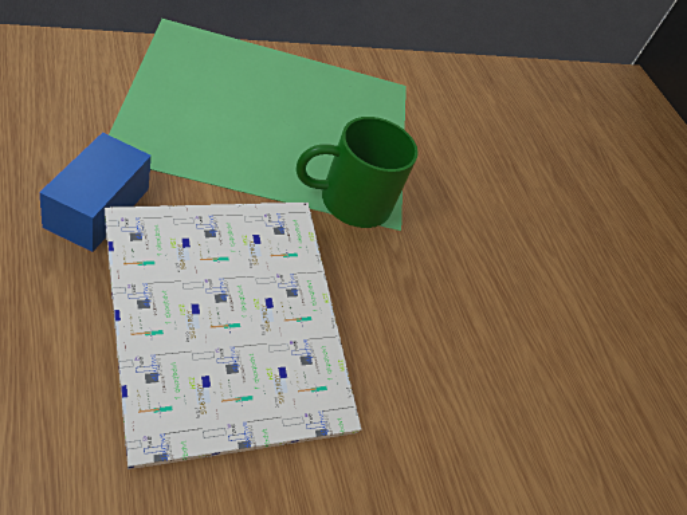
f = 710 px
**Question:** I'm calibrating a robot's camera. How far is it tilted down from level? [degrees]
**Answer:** 48 deg

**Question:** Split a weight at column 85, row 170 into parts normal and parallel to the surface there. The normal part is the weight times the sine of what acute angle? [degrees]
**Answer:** 90 deg

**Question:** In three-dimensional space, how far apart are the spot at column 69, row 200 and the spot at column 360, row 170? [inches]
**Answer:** 10.1 inches

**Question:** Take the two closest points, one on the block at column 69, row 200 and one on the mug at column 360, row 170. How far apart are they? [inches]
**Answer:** 5.3 inches

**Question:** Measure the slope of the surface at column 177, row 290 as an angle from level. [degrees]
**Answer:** 10 deg

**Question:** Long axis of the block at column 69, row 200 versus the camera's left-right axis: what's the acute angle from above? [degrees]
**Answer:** 69 deg

